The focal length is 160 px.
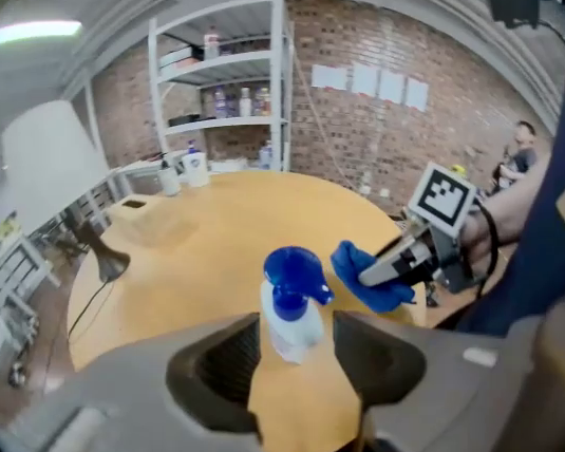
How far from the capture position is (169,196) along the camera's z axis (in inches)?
22.80

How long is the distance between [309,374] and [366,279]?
0.151 metres

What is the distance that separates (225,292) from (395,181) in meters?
1.941

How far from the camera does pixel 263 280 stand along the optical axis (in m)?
0.277

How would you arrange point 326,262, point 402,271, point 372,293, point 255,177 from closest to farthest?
point 402,271
point 372,293
point 326,262
point 255,177

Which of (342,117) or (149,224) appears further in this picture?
(342,117)

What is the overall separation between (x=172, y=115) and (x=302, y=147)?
1.535m

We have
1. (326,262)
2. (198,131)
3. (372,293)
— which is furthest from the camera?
(198,131)

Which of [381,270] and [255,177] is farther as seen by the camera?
[255,177]

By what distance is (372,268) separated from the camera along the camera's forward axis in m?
0.195

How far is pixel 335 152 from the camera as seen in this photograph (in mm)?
1474

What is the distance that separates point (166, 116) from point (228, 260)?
2161 mm

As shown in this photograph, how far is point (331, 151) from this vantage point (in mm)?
1463

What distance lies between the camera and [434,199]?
0.441 ft

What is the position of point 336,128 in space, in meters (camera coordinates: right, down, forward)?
(0.499, -0.938, 1.343)

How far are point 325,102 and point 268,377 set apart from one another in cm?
175.3

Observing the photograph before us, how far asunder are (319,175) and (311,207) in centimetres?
127.4

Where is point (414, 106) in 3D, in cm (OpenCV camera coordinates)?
(124.8, -119.0, 104.4)

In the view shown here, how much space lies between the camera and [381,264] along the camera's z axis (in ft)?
0.607

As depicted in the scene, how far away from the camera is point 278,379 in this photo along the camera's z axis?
149 millimetres

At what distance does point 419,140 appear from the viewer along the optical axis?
3.974ft

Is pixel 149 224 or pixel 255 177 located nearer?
pixel 149 224

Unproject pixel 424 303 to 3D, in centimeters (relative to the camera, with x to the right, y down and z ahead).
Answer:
(26.6, 14.5, 21.6)
